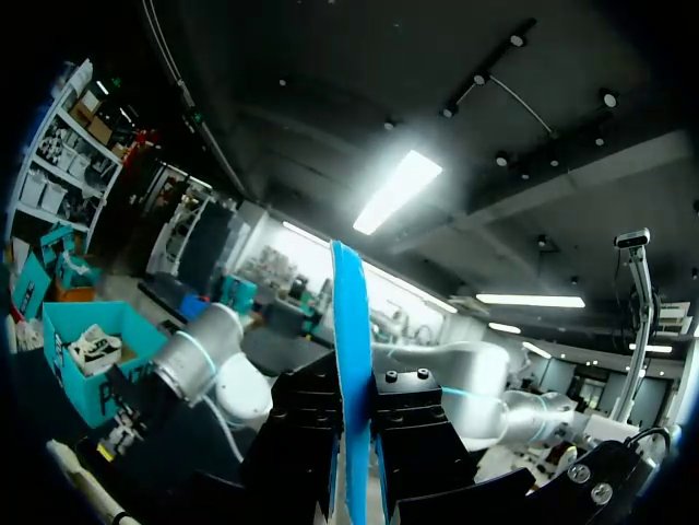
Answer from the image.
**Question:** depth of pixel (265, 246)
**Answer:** about 16.1 ft

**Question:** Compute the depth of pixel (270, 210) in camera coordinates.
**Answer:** about 15.8 ft

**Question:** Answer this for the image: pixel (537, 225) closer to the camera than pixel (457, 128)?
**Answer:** no

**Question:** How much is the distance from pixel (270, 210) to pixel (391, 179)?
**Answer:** about 11.6 ft

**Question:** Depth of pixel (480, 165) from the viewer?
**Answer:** about 6.5 ft

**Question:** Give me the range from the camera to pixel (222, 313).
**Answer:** about 1.2 ft

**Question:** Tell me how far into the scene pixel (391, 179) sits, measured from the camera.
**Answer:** about 7.1 ft

